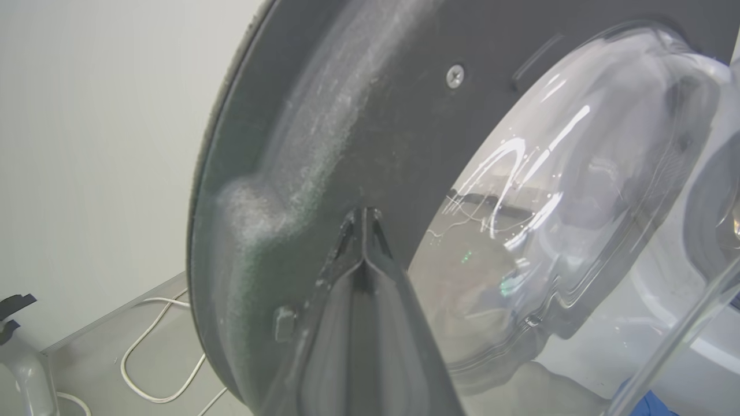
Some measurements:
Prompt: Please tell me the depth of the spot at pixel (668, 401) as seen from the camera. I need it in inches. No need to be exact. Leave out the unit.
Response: 16

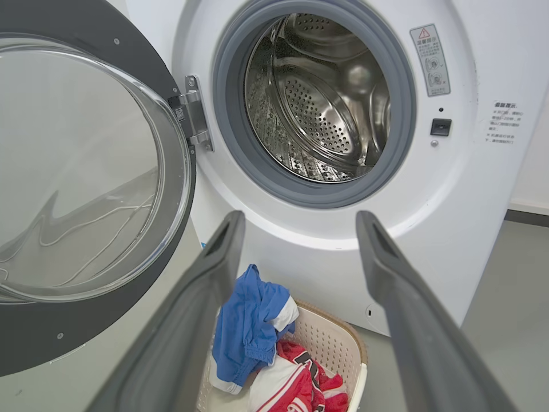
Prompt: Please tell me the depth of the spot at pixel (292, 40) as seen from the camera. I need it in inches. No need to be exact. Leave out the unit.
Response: 30

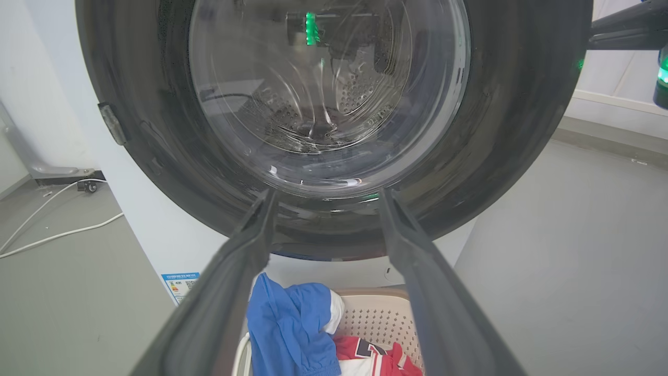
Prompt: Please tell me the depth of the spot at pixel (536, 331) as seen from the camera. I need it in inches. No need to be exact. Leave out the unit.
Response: 21

